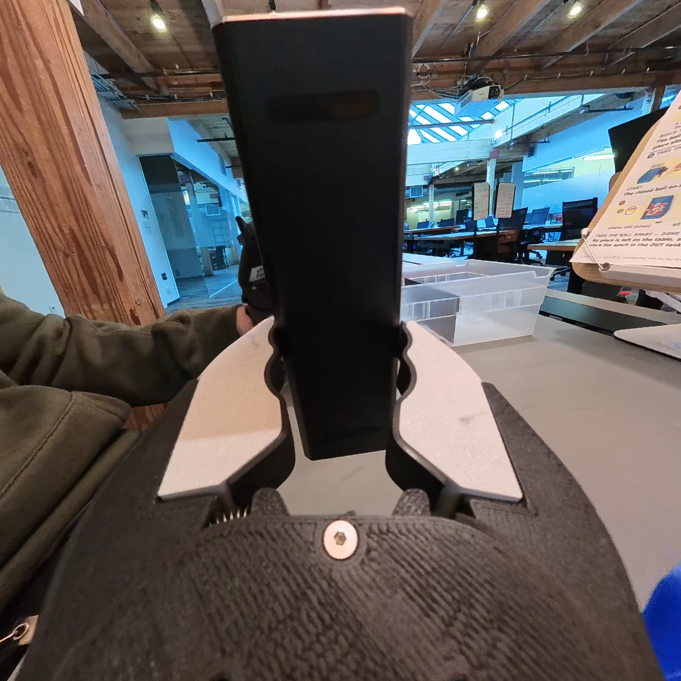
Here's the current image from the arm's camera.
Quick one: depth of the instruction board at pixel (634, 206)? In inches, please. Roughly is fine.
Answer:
~14in
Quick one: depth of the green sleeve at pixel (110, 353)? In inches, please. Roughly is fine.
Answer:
~14in
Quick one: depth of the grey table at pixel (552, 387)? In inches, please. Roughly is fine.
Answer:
~12in
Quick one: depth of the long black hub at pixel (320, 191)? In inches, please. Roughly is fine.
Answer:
~3in
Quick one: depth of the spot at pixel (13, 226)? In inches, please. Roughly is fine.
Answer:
~101in
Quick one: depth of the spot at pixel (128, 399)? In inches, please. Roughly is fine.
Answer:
~14in
